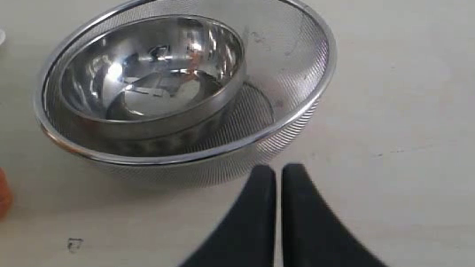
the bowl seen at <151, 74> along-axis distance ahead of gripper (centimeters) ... 21
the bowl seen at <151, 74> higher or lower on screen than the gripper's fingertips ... higher
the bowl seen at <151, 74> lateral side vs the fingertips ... left
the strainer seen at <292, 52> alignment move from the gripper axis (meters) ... 0.01 right, then 0.03 down
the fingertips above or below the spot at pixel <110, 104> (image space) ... below
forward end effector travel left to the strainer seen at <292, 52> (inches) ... 9
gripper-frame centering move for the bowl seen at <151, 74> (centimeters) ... 10 left, then 4 down
